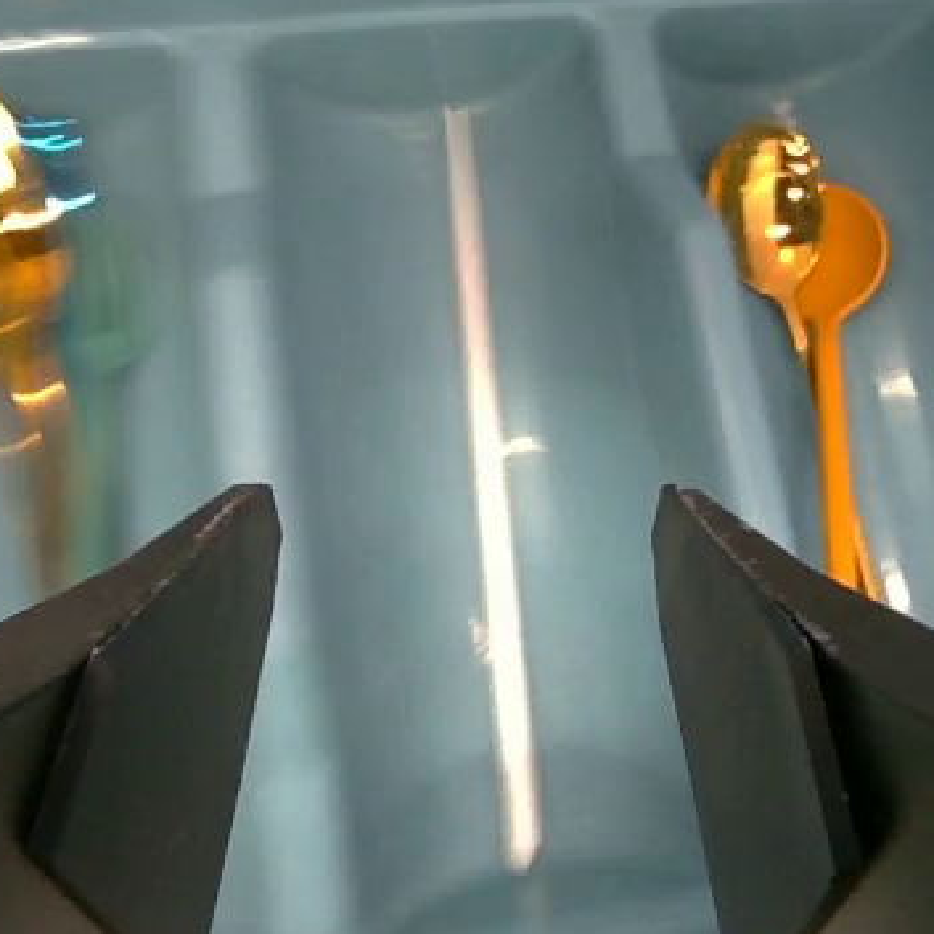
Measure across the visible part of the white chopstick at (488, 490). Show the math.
Actual size ≈ 23.5 cm
Opposite edges: (450, 109), (526, 872)
Size in pixels = √((526 − 450)² + (872 − 109)²) = 767 px
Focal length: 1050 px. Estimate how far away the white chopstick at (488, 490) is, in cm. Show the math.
Depth = focal length × actual size / size in pixels = 1050 × 23.5 / 767 = 32.2 cm
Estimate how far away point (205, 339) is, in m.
0.258
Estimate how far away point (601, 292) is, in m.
0.317
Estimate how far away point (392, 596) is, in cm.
30.9
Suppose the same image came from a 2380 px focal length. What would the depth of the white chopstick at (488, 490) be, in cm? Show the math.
Depth = focal length × actual size / size in pixels = 2380 × 23.5 / 767 = 72.9 cm
